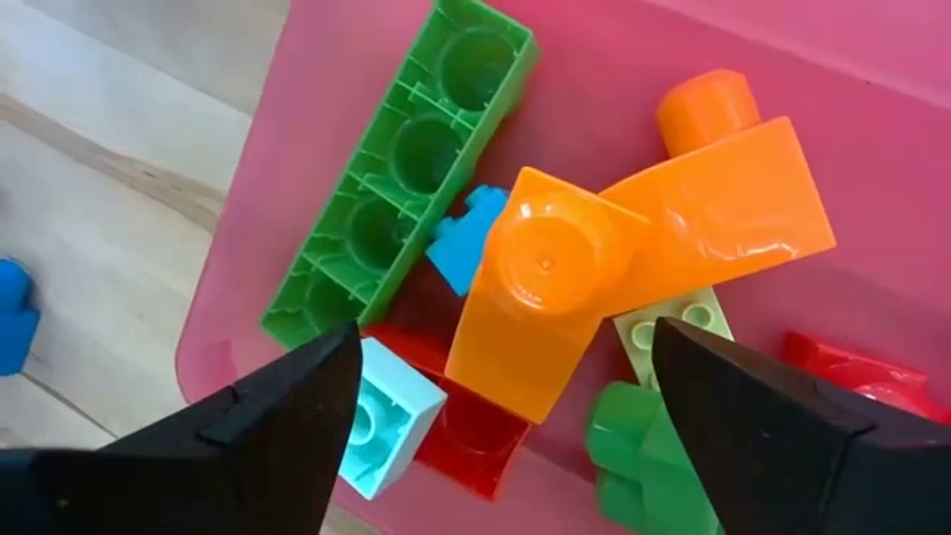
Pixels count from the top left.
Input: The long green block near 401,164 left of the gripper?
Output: Yes
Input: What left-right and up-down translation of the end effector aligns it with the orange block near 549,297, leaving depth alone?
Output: Shift it 0.004 m to the right and 0.018 m up.
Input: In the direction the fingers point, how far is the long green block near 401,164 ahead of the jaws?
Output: 0.067 m forward.
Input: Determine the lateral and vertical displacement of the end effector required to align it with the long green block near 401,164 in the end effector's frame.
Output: To line the gripper up with the long green block near 401,164 in its own frame, it should move 0.034 m to the left and 0.031 m up.
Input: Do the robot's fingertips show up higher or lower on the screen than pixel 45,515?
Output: In the picture, the robot's fingertips appear higher than pixel 45,515.
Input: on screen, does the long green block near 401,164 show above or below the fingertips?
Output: The long green block near 401,164 appears above the fingertips in the image.
